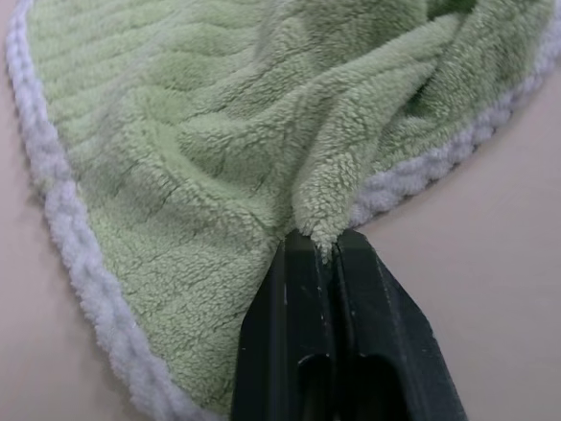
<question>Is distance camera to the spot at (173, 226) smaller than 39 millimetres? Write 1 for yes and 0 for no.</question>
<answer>0</answer>
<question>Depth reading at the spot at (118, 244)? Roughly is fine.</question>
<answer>100 millimetres.</answer>
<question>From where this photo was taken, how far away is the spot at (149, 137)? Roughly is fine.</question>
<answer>103 millimetres.</answer>
